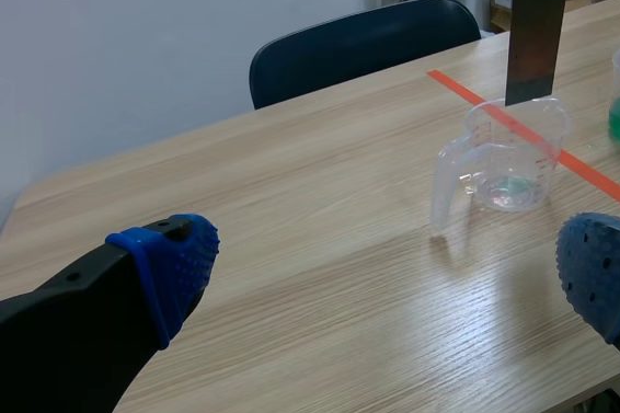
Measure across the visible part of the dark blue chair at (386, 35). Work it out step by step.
True size ≈ 42.2 cm
Opposite edges: (248, 79), (468, 10)
Apparent size = √((468 − 248)² + (79 − 10)²) = 231 px
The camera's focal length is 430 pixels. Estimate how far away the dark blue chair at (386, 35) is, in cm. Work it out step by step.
Depth = focal length × true size ÷ apparent size = 430 × 42.2 ÷ 231 = 78.6 cm
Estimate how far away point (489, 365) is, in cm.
31.2
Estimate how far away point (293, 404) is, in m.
0.32
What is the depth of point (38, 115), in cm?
65.6
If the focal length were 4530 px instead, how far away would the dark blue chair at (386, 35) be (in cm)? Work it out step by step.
Depth = focal length × true size ÷ apparent size = 4530 × 42.2 ÷ 231 = 827.6 cm
